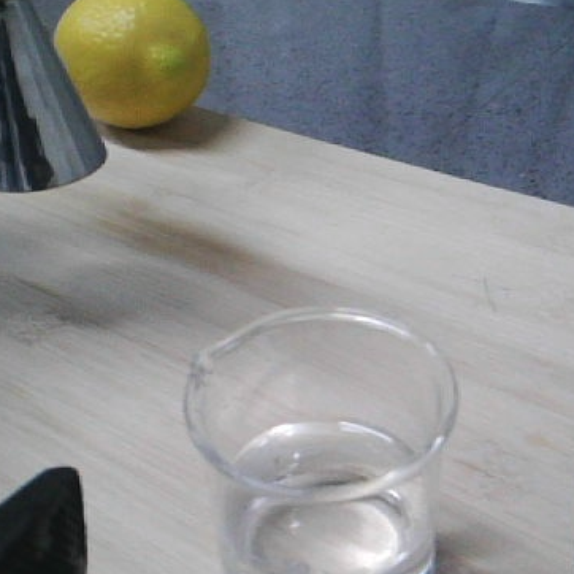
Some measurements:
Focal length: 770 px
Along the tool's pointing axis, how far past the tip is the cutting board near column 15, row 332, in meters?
0.134 meters
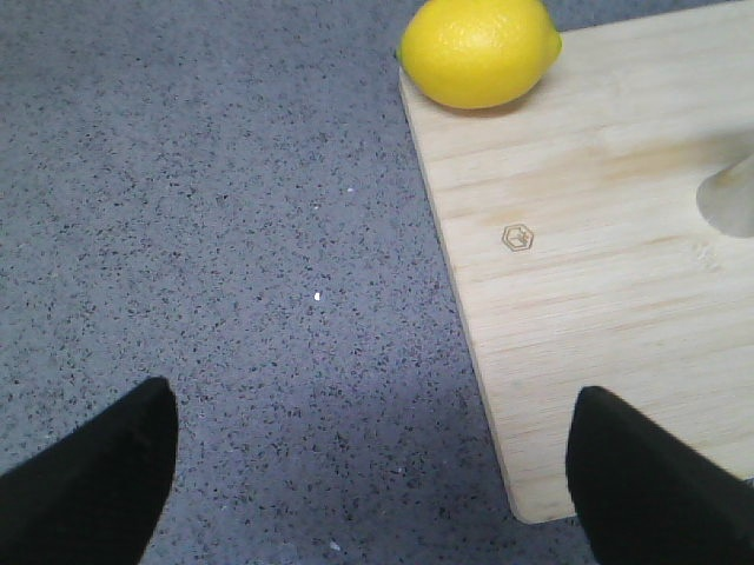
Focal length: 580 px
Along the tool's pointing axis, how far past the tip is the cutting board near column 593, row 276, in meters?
0.189 meters
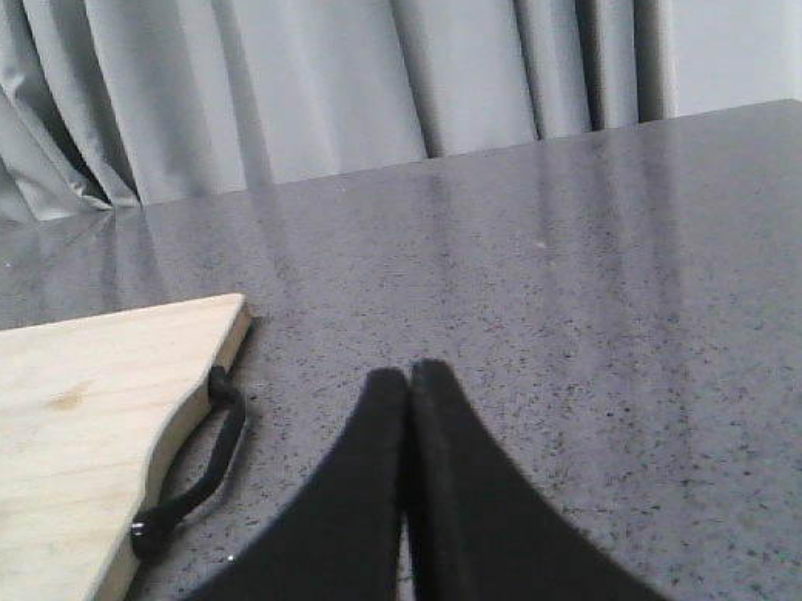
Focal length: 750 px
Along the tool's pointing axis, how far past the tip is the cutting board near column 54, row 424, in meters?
0.180 meters
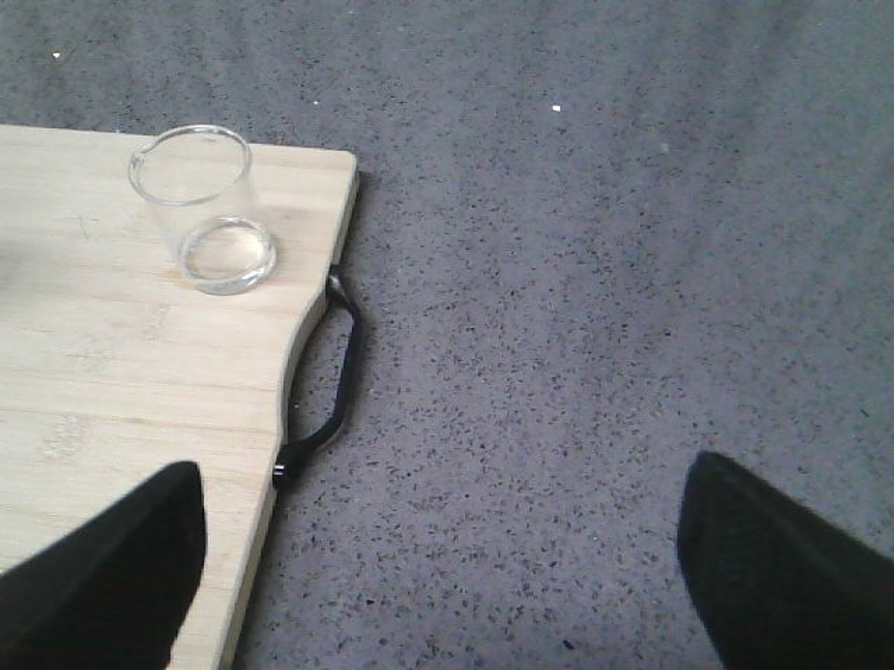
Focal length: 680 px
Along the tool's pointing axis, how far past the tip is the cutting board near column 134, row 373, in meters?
0.168 meters
